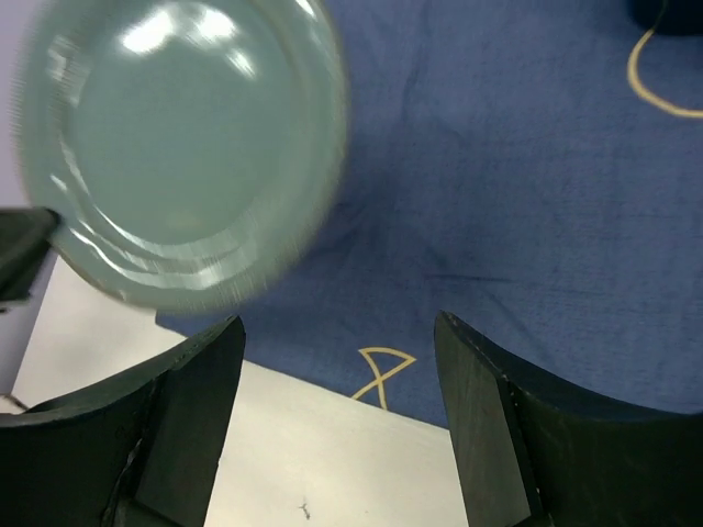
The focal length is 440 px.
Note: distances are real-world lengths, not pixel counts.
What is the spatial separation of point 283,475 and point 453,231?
9.94 inches

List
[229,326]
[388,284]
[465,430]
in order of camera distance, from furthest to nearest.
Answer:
[388,284] > [229,326] > [465,430]

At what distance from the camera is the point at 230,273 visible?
23.9cm

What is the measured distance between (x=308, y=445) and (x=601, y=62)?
37.4 cm

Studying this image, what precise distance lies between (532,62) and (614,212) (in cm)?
13.7

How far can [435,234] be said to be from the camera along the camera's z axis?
34.6 cm

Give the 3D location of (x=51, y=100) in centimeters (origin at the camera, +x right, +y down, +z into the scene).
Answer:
(-18.9, -10.4, 26.8)

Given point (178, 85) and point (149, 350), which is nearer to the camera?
point (178, 85)

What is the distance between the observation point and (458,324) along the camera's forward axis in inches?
5.05

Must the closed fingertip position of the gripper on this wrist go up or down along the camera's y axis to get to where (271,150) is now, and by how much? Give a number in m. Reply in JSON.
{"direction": "up", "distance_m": 0.084}

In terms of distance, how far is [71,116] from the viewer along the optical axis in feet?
0.890

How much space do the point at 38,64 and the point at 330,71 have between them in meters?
0.188

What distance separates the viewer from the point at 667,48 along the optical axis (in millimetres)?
288

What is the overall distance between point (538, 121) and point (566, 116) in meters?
0.019

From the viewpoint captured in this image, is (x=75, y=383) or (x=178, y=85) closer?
(x=178, y=85)

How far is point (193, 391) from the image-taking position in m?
0.102

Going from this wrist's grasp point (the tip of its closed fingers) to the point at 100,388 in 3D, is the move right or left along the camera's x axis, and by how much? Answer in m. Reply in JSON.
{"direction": "left", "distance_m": 0.045}

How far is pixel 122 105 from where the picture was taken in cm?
26.5

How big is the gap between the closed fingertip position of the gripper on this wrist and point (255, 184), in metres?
0.127

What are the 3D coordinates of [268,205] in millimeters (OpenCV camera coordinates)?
(-47, -33, 239)

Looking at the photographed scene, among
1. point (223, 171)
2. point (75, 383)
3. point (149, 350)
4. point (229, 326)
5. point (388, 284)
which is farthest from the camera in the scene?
point (75, 383)

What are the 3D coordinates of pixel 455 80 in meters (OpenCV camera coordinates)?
(0.086, -0.157, 0.364)

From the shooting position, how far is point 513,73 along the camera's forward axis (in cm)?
33.9

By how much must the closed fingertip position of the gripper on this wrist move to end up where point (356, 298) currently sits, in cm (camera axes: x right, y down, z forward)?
(0.8, 0.8, 22.3)

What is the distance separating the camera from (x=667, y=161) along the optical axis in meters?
0.274

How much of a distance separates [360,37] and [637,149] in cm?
27.2

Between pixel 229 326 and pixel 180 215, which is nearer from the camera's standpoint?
pixel 229 326
